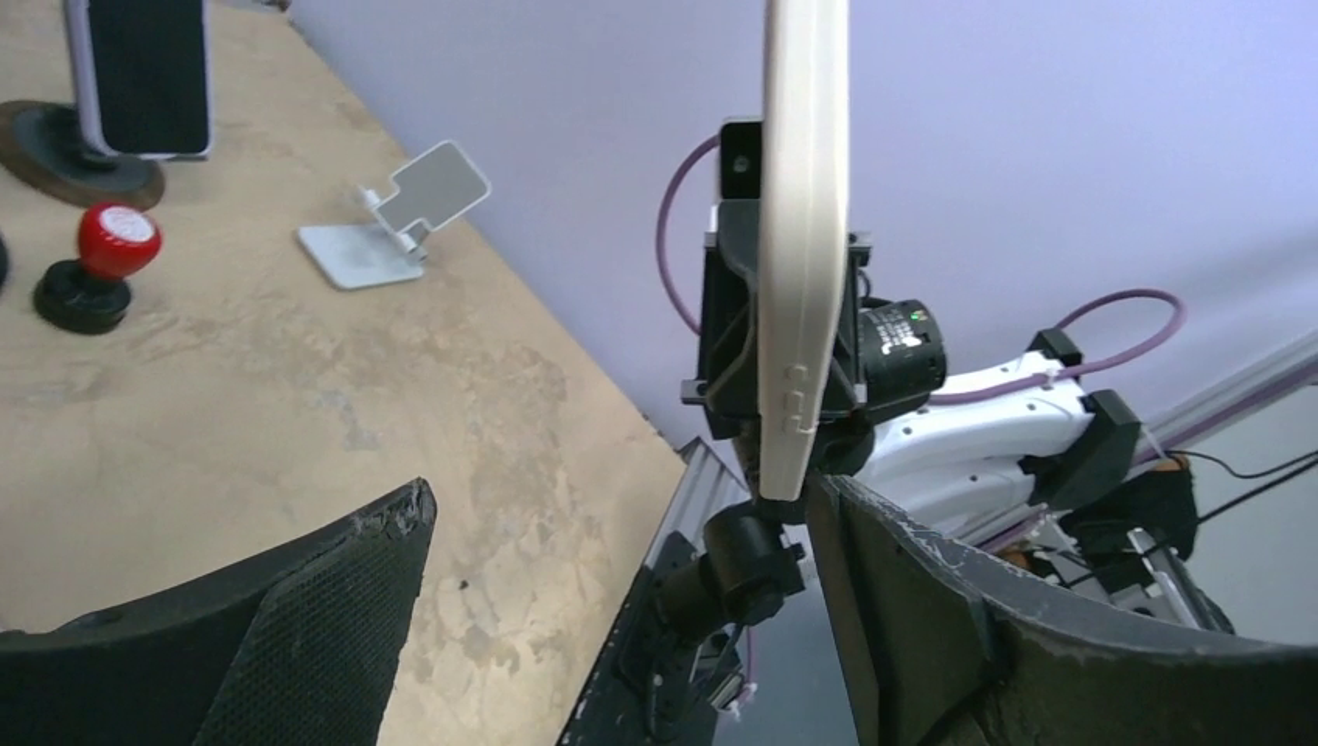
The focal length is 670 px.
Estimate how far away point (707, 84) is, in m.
0.714
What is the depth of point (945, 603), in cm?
9.0
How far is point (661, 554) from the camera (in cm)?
66.1
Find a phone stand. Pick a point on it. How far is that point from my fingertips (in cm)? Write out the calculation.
Where the fingertips would meet: pixel (633, 492), depth ≈ 14.8 cm
Phone stand: pixel (369, 255), depth ≈ 60.4 cm
Forward = object depth - fingertip depth = 60.4 - 14.8 = 45.6 cm
Right of the fingertips ≈ -26.5 cm
Down from the fingertips ≈ -13.7 cm
Total distance = √(forward² + right² + down²) = √(45.6² + (-26.5)² + (-13.7)²) = 54.5 cm
